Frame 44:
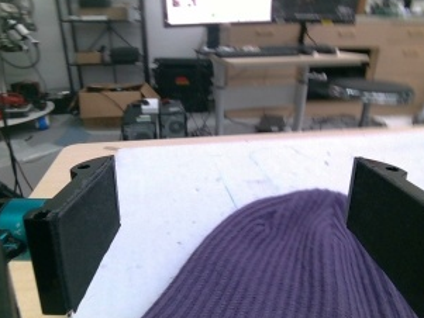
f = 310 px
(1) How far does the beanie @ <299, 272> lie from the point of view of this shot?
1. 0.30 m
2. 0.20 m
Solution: 2
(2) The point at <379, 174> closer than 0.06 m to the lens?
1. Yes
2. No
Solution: 2
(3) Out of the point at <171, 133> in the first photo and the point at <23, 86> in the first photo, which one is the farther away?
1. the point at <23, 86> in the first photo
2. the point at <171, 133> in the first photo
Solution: 1
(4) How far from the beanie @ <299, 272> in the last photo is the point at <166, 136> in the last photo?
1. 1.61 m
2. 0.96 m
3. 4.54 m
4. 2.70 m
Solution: 1
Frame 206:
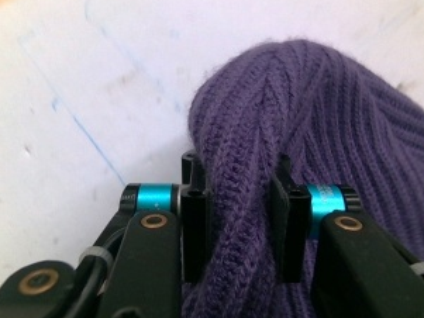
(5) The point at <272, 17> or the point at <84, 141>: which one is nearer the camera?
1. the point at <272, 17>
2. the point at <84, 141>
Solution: 2
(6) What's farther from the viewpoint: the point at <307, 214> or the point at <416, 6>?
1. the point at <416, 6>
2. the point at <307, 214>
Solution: 1
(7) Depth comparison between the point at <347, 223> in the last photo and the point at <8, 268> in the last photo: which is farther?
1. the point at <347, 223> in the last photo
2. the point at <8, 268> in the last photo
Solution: 2
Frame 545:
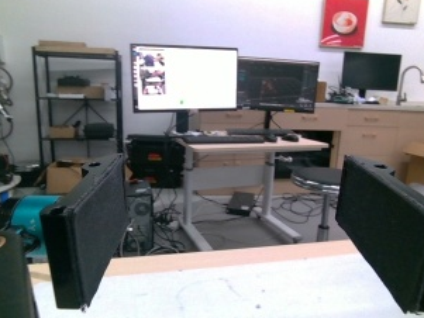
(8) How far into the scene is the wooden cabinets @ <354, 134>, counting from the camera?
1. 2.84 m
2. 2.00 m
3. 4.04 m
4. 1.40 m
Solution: 1
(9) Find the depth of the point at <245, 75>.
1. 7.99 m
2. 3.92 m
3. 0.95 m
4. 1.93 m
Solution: 4
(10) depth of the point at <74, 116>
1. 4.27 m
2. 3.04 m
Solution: 2
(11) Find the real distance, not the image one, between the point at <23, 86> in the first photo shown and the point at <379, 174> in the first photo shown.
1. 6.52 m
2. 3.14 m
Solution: 2
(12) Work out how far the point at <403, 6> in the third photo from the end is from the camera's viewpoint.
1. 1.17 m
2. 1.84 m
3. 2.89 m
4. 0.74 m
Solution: 3
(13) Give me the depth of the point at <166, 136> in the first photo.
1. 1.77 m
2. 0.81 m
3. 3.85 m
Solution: 1
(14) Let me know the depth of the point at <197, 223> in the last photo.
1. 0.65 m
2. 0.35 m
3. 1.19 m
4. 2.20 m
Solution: 4
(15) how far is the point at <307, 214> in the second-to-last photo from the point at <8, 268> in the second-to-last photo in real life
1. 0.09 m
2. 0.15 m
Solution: 2
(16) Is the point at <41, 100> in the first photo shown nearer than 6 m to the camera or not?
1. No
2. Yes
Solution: 2
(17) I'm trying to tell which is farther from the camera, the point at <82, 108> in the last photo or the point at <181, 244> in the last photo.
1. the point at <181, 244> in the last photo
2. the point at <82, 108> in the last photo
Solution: 2
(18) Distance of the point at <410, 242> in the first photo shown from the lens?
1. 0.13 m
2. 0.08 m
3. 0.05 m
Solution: 2
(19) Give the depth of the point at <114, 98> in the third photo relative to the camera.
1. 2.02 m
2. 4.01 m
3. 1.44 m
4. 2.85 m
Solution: 4
